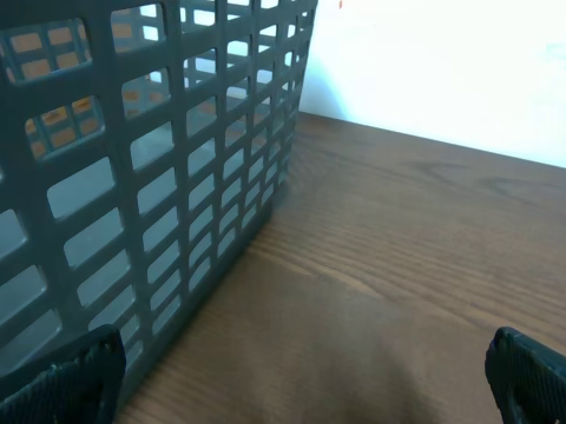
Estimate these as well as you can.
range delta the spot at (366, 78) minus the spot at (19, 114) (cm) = 48
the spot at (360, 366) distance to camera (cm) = 27
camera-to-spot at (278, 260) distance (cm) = 35
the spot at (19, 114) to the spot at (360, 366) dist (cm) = 25
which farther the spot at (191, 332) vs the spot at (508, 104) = spot at (508, 104)
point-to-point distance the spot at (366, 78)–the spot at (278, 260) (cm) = 36
